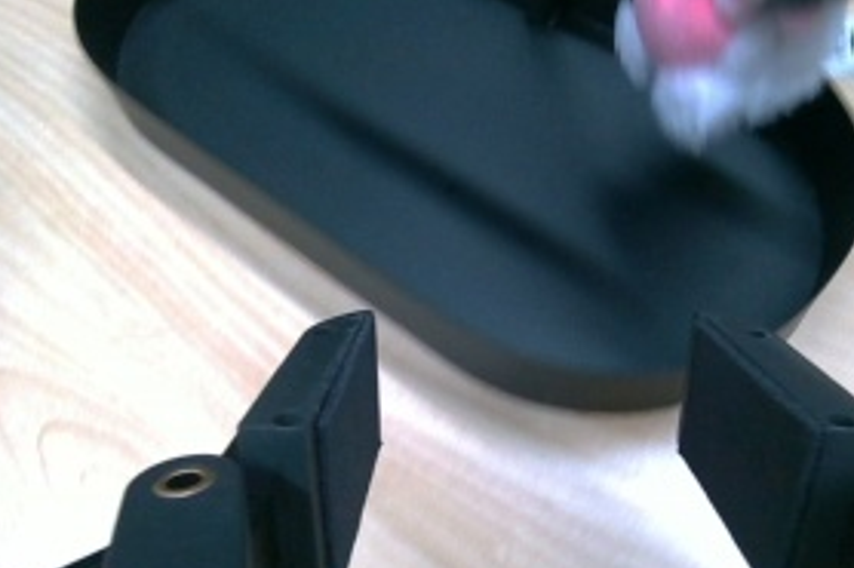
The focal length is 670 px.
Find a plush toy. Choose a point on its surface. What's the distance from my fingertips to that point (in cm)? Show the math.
Where the fingertips would meet: pixel (530, 391), depth ≈ 11.2 cm
Plush toy: pixel (726, 56), depth ≈ 17.0 cm
Ahead = object depth - fingertip depth = 17.0 - 11.2 = 5.8 cm
Right of the fingertips ≈ 5.5 cm
Down from the fingertips ≈ -8.1 cm
Total distance = √(ahead² + right² + down²) = √(5.8² + 5.5² + (-8.1)²) = 11.4 cm
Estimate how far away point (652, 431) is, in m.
0.190
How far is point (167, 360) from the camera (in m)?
0.208
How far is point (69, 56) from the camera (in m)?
0.277
